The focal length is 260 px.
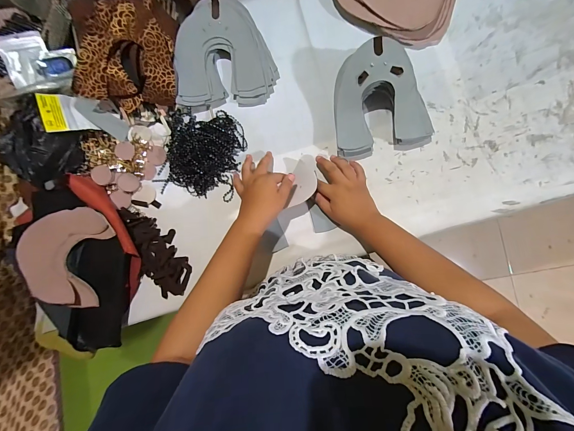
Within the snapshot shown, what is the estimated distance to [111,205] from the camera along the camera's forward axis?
0.474 metres

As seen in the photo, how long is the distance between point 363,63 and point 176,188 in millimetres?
391

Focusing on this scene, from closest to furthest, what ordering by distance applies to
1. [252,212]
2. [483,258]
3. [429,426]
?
[429,426] < [252,212] < [483,258]

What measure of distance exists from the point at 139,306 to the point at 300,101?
487 millimetres

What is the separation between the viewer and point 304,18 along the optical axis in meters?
0.503

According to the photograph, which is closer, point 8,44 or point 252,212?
point 252,212

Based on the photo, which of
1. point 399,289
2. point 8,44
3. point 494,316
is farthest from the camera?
point 8,44

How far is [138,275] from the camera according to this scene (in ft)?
1.592

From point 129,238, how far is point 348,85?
46.0 cm

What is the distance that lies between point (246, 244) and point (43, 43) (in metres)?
0.531

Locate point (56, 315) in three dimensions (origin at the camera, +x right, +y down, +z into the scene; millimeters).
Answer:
(-390, 169, 457)

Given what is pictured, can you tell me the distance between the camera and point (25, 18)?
487 mm

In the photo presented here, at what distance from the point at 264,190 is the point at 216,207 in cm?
12.7

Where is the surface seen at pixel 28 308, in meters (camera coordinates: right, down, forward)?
(-0.510, 0.182, 0.531)

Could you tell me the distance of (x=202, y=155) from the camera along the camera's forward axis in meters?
0.471

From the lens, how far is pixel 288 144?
49.3 cm

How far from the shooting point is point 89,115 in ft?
1.542

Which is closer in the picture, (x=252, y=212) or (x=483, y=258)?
(x=252, y=212)

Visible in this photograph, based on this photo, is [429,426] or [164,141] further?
[164,141]

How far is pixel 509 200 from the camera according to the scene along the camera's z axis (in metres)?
0.456

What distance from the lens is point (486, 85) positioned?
0.475m

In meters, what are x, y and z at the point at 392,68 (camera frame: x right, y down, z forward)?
(0.170, -0.238, 0.415)

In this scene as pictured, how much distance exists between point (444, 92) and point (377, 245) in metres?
0.321
